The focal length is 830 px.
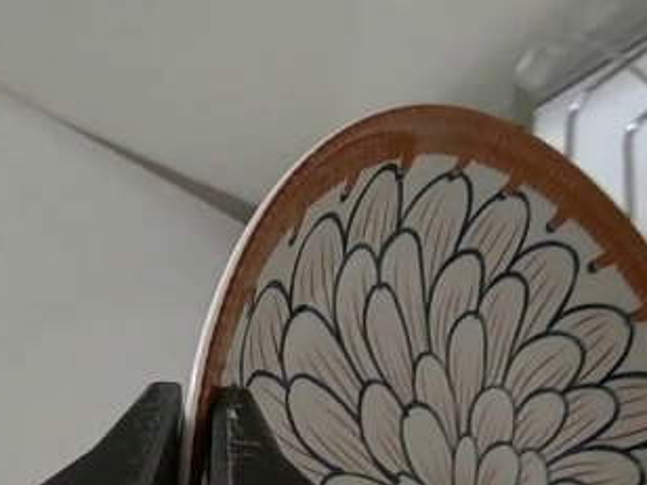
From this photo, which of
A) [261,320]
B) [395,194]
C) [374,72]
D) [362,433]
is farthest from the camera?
[374,72]

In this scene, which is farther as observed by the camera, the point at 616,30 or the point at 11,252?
the point at 11,252

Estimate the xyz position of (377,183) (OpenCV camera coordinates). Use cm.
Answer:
(1.3, -1.4, 21.0)

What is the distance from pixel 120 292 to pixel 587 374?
64.3 cm

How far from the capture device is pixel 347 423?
0.614 feet

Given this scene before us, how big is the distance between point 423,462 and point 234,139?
0.627 meters

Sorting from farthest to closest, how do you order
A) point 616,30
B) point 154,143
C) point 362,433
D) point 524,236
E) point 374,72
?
point 154,143 → point 374,72 → point 616,30 → point 524,236 → point 362,433

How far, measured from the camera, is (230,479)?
9.3 centimetres

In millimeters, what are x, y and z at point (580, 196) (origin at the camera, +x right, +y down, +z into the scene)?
(73, -13, 249)

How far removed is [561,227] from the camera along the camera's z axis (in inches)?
9.66

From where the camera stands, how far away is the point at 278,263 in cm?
17.8

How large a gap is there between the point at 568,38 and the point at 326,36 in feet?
0.569

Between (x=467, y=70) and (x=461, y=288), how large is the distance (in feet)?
1.466

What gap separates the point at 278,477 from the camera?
9.5 cm

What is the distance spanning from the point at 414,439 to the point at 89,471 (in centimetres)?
12.4

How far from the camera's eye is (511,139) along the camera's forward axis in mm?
241

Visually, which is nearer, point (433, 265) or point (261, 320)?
point (261, 320)

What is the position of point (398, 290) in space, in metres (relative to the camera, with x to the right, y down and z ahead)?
(0.019, 0.013, 0.213)

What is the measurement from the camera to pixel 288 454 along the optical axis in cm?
16.8

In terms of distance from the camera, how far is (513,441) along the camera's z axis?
22.5 cm

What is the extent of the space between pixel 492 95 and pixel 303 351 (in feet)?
1.706

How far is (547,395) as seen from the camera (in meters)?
0.233
